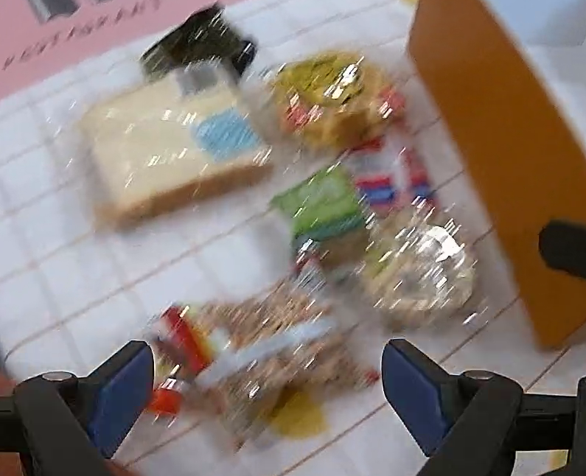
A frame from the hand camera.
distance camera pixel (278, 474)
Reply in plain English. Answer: That's 27.4 cm.
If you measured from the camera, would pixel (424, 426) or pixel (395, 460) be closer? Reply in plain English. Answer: Pixel (424, 426), I think.
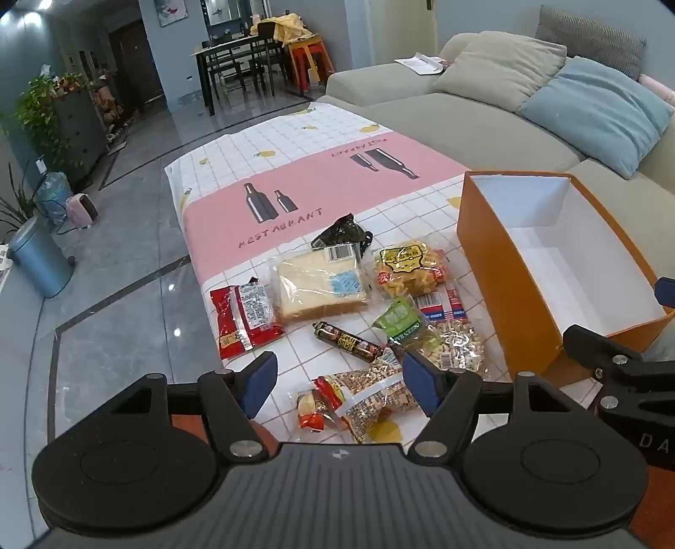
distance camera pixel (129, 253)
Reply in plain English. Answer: That's 124.8 cm.
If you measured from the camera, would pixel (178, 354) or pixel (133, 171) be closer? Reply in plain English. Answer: Pixel (178, 354), I think.
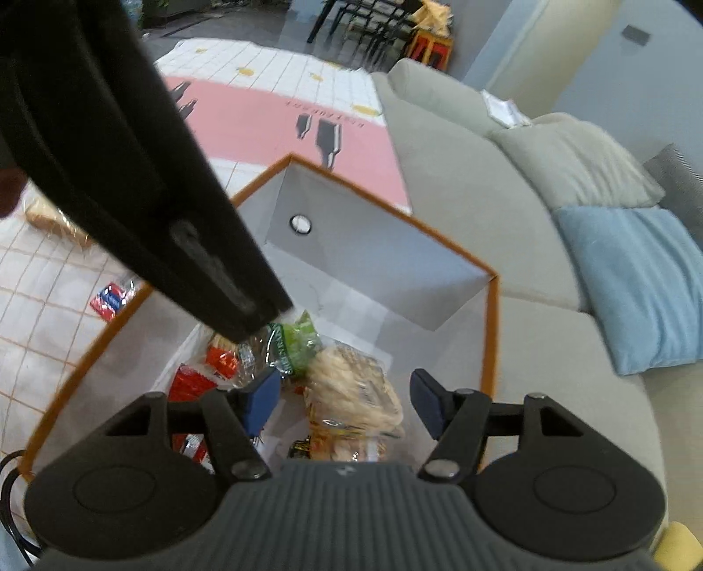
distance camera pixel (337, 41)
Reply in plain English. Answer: That's 279.7 cm.
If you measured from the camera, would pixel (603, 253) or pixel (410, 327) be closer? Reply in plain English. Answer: Pixel (410, 327), I think.
